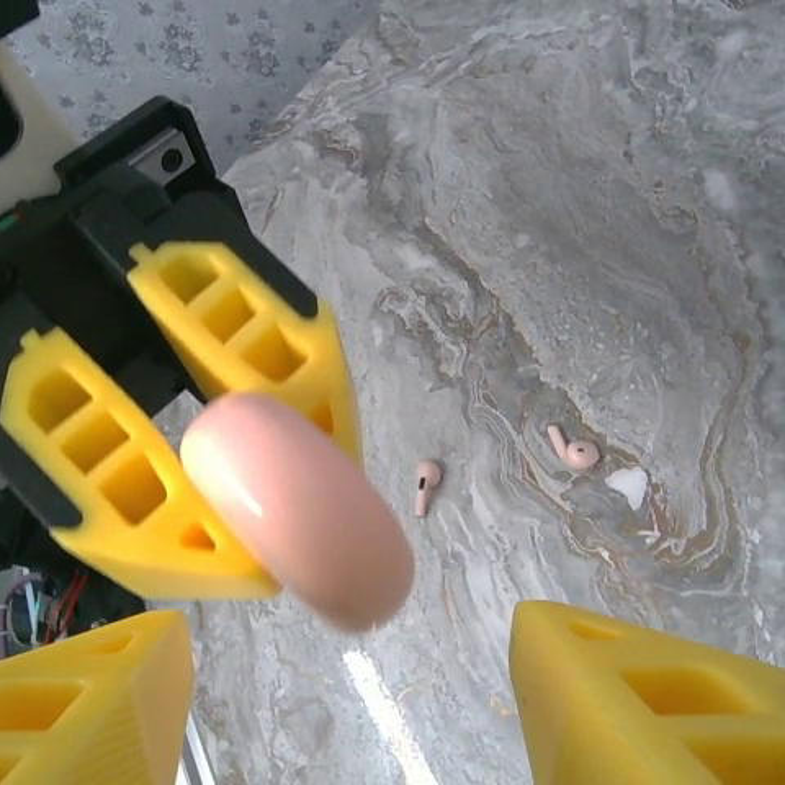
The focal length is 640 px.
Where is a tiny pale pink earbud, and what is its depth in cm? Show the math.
Location: (578, 457)
Edge pixels: (549, 439), (596, 463)
Apparent span = √((596 - 549)² + (463 - 439)²) = 53 px
Physical span ≈ 2.8 cm
Depth = focal length × physical span / apparent span = 640 × 2.8 / 53 = 33.8 cm
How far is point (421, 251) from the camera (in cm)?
46.8
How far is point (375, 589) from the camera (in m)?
0.101
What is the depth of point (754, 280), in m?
0.327
